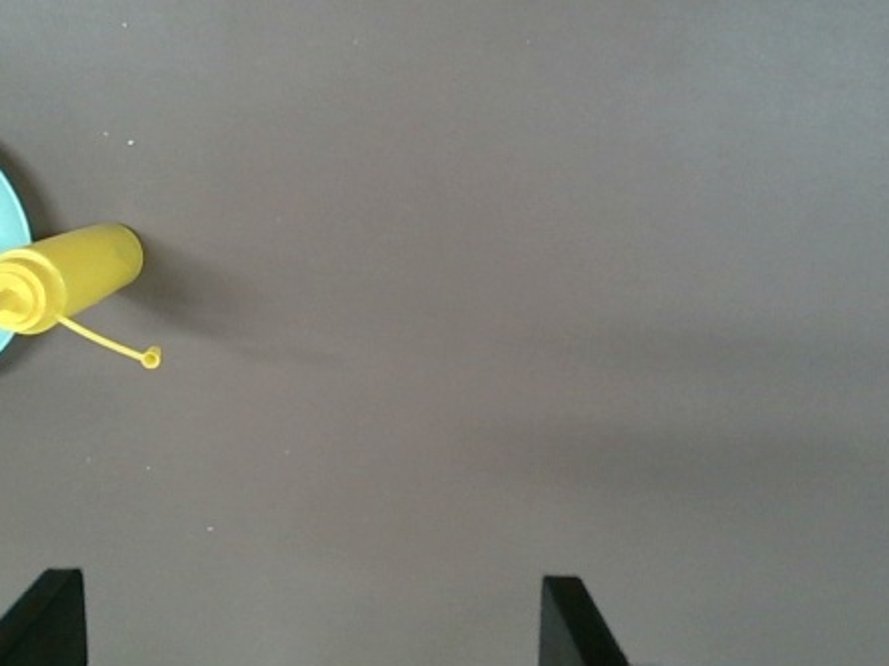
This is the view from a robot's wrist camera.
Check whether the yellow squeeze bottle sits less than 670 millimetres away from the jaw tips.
yes
